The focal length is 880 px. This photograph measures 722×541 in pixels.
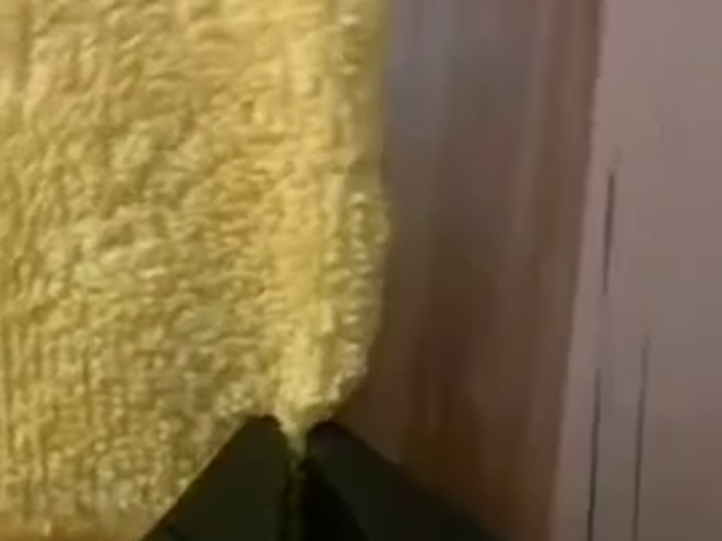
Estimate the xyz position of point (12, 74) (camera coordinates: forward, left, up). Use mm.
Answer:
(100, 42, 24)

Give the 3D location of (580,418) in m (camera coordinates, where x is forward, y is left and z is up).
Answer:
(0.104, -0.025, -0.017)

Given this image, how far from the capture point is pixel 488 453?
10.3 cm

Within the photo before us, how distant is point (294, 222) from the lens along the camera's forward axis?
0.102 meters

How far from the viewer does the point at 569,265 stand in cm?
10.5

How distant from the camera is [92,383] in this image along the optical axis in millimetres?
100

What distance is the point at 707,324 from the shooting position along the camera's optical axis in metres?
0.106

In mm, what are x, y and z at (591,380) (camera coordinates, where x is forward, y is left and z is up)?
(105, -26, -13)

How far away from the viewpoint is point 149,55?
0.335 ft

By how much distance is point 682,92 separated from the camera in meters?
0.108

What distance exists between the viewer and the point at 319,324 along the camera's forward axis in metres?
0.102

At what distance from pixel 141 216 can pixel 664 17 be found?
65 mm

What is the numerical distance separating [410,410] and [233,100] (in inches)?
1.64

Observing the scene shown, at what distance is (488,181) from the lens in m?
0.105

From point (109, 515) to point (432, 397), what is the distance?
0.133 ft

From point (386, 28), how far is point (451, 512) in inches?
2.22

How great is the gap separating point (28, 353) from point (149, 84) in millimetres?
35

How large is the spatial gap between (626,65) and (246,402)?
0.059 m
